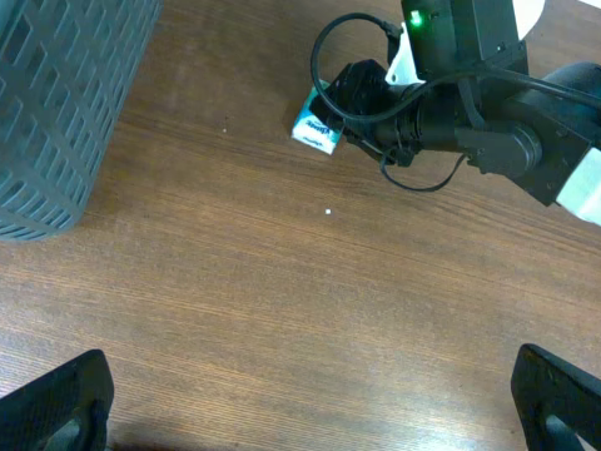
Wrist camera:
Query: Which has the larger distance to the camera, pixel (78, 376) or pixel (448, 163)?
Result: pixel (448, 163)
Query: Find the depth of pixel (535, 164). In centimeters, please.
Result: around 25.0 cm
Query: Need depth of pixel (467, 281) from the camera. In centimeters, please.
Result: around 48.2 cm
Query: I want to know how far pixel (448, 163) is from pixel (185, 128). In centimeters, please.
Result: around 32.5 cm
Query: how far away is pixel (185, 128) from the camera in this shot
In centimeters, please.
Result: around 46.7 cm
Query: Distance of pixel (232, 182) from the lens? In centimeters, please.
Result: around 46.2 cm
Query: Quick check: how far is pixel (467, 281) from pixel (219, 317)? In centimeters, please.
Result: around 29.2 cm
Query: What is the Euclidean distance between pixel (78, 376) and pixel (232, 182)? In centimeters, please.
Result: around 38.8 cm
